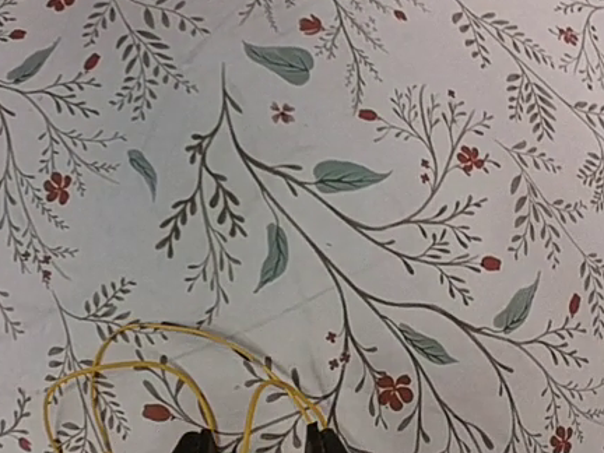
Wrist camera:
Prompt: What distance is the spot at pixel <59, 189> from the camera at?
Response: About 0.183 m from the camera.

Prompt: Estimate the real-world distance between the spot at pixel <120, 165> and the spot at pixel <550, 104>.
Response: approx 0.211 m

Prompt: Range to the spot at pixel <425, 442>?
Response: Its depth is about 0.179 m.

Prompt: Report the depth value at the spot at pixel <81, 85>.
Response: Its depth is about 0.194 m.

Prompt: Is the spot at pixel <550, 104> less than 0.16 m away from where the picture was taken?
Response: No

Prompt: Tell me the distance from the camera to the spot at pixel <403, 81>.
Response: Looks like 0.211 m.

